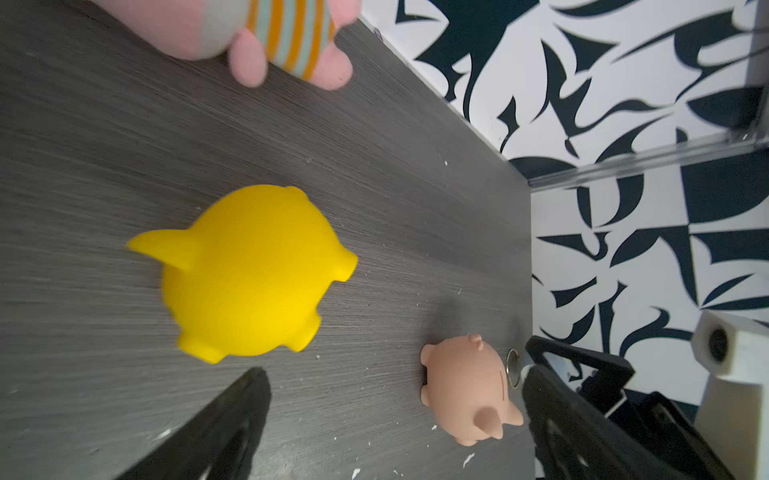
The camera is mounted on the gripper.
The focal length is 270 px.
The peach-pink piggy bank seen at [466, 397] is on the left or the right of the end effector? Right
Check the distance from my fingertips to the yellow piggy bank seen at [254, 264]. Approximately 99 mm
find the forward offset of the peach-pink piggy bank seen at [466, 397] from the fingertips along the gripper's pointing direction Approximately 136 mm
